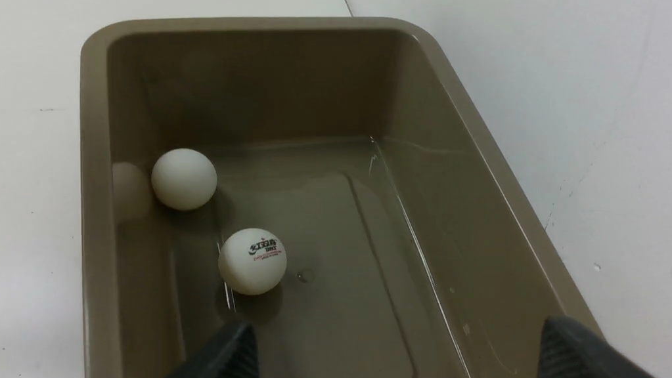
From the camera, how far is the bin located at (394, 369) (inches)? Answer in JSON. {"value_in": 13.5}
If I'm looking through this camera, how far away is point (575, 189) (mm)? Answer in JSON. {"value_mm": 288}
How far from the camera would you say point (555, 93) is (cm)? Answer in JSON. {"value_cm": 29.7}
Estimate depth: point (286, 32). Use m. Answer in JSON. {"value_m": 0.383}
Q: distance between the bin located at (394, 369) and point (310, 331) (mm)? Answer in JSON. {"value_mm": 54}
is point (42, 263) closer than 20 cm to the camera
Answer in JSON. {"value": false}
